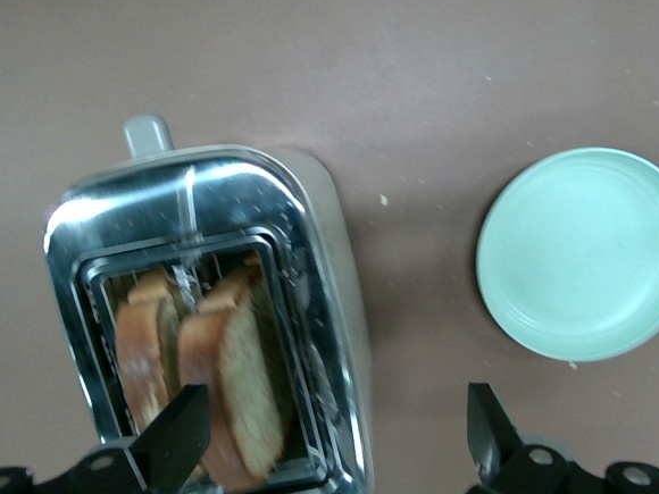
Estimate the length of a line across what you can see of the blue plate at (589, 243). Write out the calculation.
True size ~ 19.9 cm
Edge pixels: (538, 352), (637, 155)
Size in the image = sqrt((637 - 538)**2 + (352 - 155)**2) = 220 px
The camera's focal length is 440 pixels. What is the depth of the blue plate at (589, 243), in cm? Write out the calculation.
Distance from the camera = focal length * true size / size in the image = 440 * 19.9 / 220 = 39.8 cm
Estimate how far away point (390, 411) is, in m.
0.448
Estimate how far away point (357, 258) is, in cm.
42.1
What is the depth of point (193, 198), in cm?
22.7
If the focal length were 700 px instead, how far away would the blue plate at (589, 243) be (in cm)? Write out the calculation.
Distance from the camera = focal length * true size / size in the image = 700 * 19.9 / 220 = 63.3 cm
